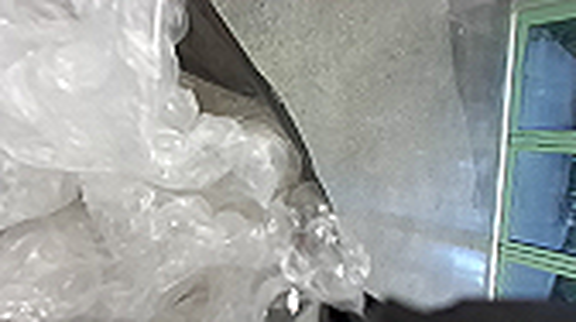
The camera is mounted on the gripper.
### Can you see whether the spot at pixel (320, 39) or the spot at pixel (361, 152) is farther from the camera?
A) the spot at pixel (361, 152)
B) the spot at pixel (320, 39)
A)

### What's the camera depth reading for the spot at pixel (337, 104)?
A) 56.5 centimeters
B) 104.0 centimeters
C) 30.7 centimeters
B)

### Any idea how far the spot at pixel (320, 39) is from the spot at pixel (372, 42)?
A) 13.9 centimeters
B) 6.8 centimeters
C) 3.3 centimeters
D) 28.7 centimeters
D)

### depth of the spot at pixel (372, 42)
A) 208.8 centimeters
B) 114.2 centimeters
B)

